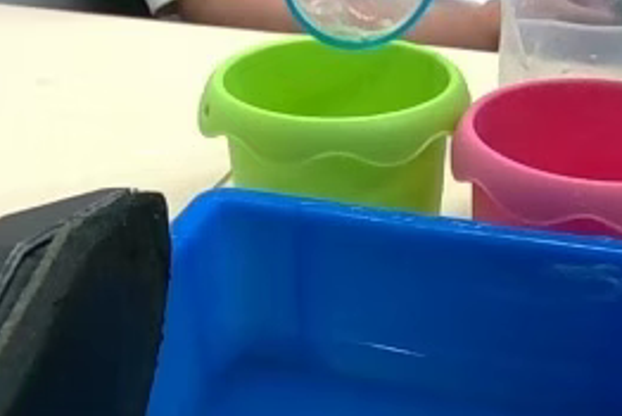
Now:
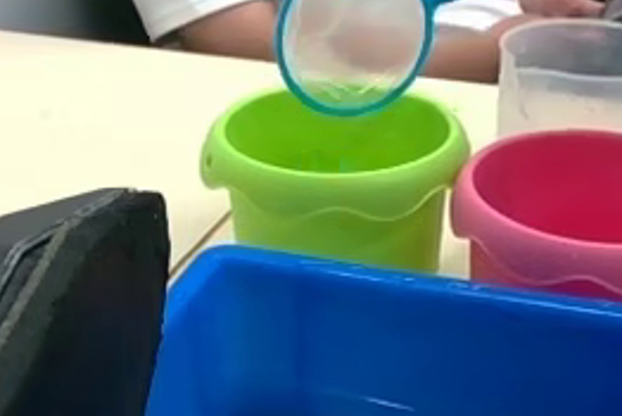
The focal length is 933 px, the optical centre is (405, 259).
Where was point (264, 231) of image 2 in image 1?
[264, 177]
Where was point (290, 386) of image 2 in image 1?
[291, 331]
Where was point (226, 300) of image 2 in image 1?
[227, 244]
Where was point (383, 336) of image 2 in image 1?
[384, 278]
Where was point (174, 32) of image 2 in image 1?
[174, 2]
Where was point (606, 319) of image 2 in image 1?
[610, 256]
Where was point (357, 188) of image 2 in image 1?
[357, 134]
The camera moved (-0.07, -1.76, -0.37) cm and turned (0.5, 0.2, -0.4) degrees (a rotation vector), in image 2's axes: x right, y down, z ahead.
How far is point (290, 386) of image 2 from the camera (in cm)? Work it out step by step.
In image 1: (291, 331)
Lens distortion: small
Corrected for the turn = (291, 331) rotated by (-0.5, -0.2, 0.4) degrees = (287, 338)
Disparity in y = 338 - 386 = -48 px
Pixels from centre = 338 - 259 = 79 px
Depth = (focal length × move down - pixels from centre × move ahead) / disparity = (933 × (-1.76) - 79 × (-0.37)) / (-48) = (-1642.08 - (-29.23)) / (-48) = -1612.85 / (-48) = 33.6 cm
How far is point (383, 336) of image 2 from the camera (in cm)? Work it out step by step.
In image 1: (384, 278)
Lens distortion: small
Corrected for the turn = (384, 278) rotated by (-0.5, -0.2, 0.4) degrees = (381, 286)
Disparity in y = 286 - 336 = -50 px
Pixels from centre = 286 - 259 = 27 px
Depth = (focal length × move down - pixels from centre × move ahead) / disparity = (933 × (-1.76) - 27 × (-0.37)) / (-50) = (-1642.08 - (-9.99)) / (-50) = -1632.09 / (-50) = 32.6 cm
